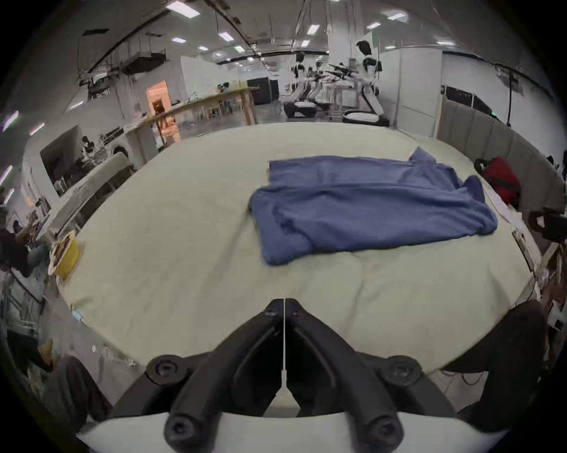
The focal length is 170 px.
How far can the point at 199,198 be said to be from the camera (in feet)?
1.197

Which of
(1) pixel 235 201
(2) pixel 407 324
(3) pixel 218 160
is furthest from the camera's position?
(3) pixel 218 160

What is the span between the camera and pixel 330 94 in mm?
3460

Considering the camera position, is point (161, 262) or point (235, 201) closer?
point (161, 262)

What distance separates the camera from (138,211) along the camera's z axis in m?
0.372

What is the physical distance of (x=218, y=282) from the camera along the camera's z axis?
8.36 inches

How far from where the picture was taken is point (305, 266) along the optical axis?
21.8 cm

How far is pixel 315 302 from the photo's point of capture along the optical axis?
18.2 centimetres

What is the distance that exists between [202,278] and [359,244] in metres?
0.235

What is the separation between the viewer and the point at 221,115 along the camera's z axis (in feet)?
16.851

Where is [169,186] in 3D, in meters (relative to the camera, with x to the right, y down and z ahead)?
(-0.365, -0.130, 0.445)

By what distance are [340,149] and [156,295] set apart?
623 millimetres

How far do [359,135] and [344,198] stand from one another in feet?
1.895

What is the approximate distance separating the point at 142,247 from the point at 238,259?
0.231 m

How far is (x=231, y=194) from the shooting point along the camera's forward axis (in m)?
0.357

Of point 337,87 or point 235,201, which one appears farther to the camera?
point 337,87

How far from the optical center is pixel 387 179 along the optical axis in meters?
0.351

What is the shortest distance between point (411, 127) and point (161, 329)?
3.628 meters

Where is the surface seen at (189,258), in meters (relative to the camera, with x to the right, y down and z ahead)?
(-0.154, 0.051, 0.244)

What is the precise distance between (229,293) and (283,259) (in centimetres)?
8.6

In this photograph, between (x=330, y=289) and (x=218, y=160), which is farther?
(x=218, y=160)

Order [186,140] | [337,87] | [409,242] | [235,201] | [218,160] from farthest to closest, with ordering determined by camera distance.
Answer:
[337,87] → [186,140] → [218,160] → [235,201] → [409,242]

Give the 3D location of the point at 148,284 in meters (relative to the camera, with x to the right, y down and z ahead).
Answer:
(-0.226, 0.097, 0.211)
